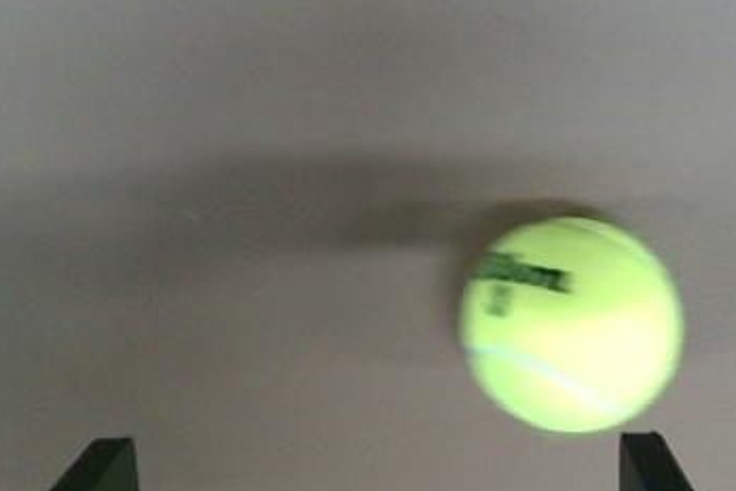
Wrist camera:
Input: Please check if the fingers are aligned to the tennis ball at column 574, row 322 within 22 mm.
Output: Nope.
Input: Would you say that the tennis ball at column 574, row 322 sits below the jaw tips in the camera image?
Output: Nope.
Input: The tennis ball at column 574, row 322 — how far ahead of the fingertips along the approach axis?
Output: 81 mm.
